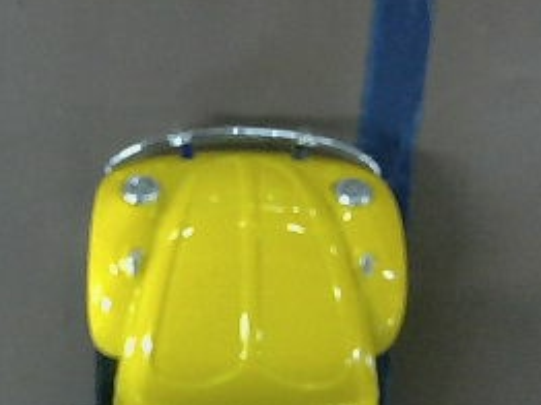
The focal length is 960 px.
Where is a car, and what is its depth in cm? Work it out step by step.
Location: (248, 244)
Opposite edges: (112, 370), (376, 370)
Apparent size = 376 − 112 = 264 px
Real size ≈ 3.7 cm
Depth = focal length × real size ÷ apparent size = 960 × 3.7 ÷ 264 = 13.5 cm
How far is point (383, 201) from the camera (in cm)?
14.3
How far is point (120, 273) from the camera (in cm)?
14.0
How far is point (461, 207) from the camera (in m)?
0.16
